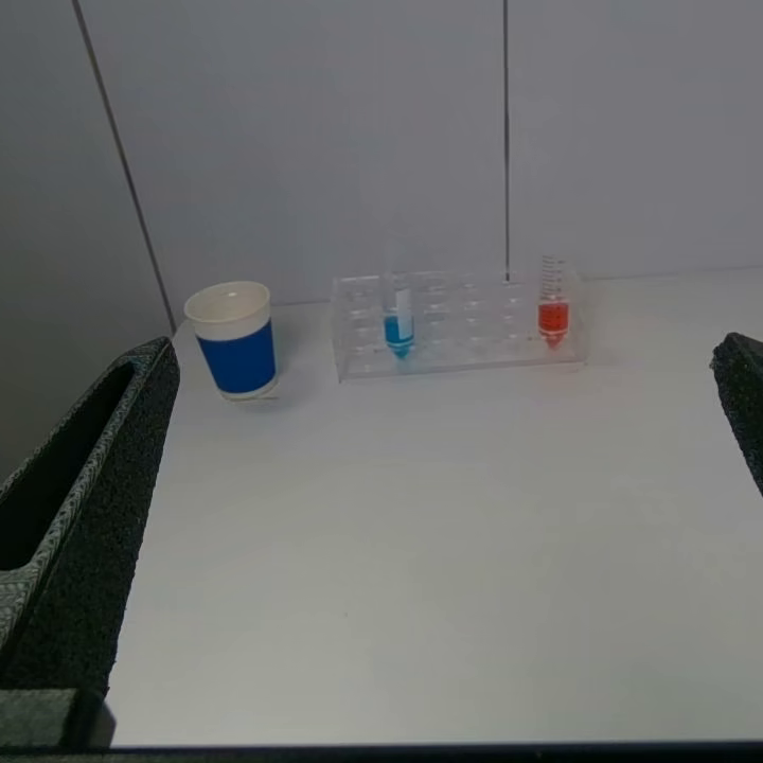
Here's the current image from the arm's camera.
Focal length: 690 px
Q1. Is there an orange-red tube in view? (Y/N)
A1. Y

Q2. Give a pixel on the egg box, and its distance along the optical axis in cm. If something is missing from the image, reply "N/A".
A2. N/A

Q3. Point to the blue-pigment tube. If something is missing from the image, reply "N/A".
A3. (400, 325)

Q4. Can you see the blue-and-white paper cup? (Y/N)
A4. Y

